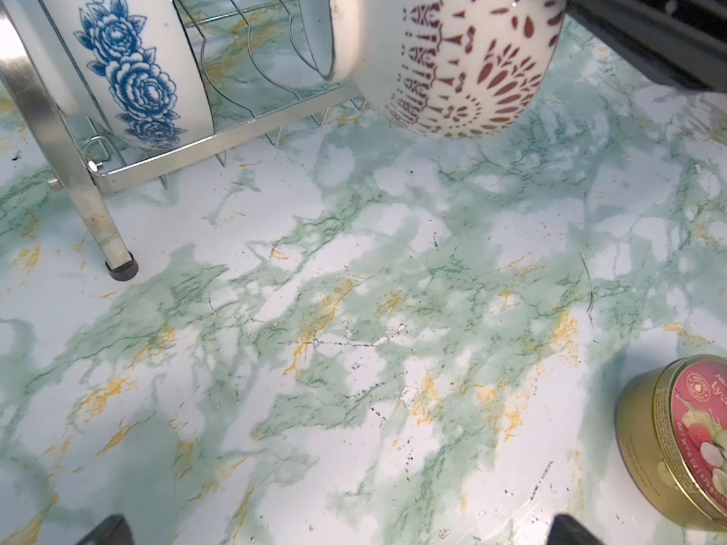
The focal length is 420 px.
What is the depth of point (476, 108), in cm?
14.2
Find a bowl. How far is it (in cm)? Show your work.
Position in the image: (111, 10)
Edge pixels: (70, 57), (177, 11)
Span in the image = √((177 - 70)² + (57 - 11)²) = 116 px
Physical span ≈ 4.6 cm
Distance = focal length · physical span / span in the image = 420 · 4.6 / 116 = 16.7 cm
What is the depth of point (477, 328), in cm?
29.8
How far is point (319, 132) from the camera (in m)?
0.340
